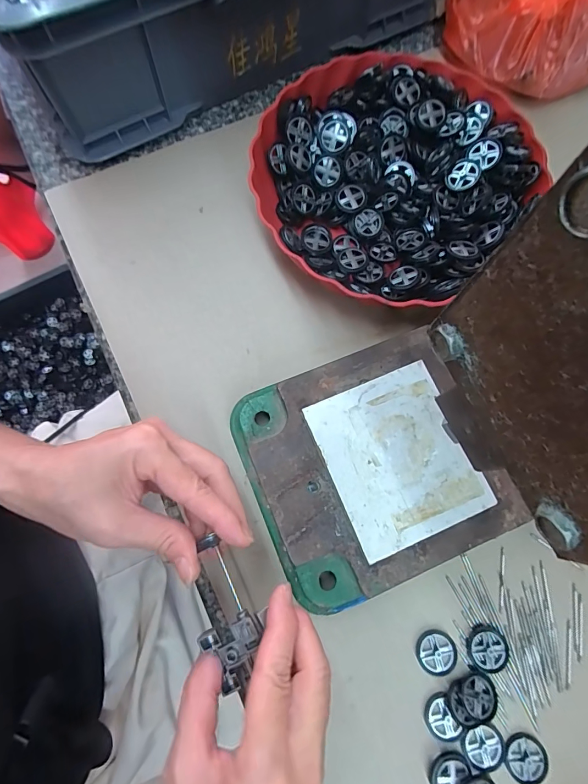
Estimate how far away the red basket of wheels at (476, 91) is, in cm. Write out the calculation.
Endpoints: (258, 122), (454, 296)
True size ≈ 23.0 cm
Size in the image = √((454 − 258)² + (296 − 122)²) = 262 px
Focal length ≈ 390 px
Depth = focal length × true size / size in the image = 390 × 23.0 / 262 = 34.2 cm
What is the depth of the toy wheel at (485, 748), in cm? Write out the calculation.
Endpoints: (483, 724), (483, 771)
True size ≈ 3.1 cm
Size in the image = 771 − 724 = 47 px
Depth = focal length × true size / size in the image = 390 × 3.1 / 47 = 25.7 cm
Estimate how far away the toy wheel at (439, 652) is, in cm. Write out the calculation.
Endpoints: (436, 629), (436, 676)
True size ≈ 3.3 cm
Size in the image = 676 − 629 = 47 px
Depth = focal length × true size / size in the image = 390 × 3.3 / 47 = 27.4 cm
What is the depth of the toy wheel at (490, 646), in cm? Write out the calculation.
Endpoints: (487, 624), (487, 673)
True size ≈ 3.5 cm
Size in the image = 673 − 624 = 49 px
Depth = focal length × true size / size in the image = 390 × 3.5 / 49 = 27.9 cm
